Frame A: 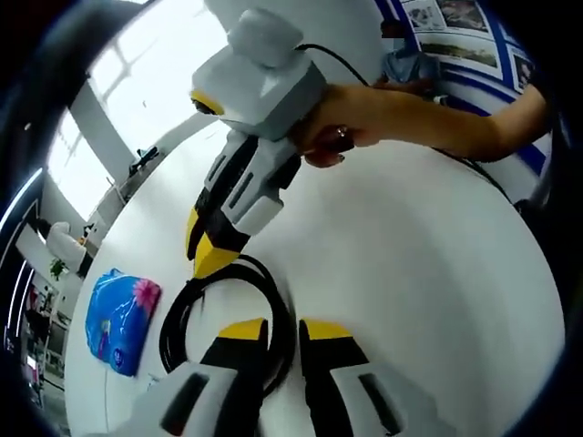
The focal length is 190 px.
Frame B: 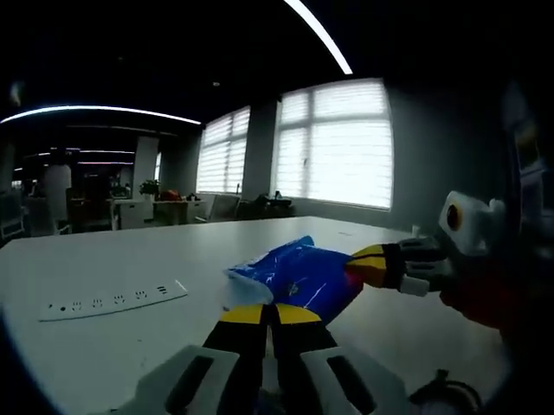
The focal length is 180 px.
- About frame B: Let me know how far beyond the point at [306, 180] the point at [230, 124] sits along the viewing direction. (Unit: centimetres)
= 91.4
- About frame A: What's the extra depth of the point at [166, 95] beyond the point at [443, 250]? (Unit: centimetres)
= 125.8
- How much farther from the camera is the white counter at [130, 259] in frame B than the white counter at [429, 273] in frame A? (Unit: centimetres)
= 23.2
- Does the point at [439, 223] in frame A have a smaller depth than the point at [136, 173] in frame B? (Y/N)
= Y
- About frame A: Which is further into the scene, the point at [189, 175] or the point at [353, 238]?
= point at [189, 175]
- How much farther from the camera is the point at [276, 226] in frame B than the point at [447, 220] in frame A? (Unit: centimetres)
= 93.0
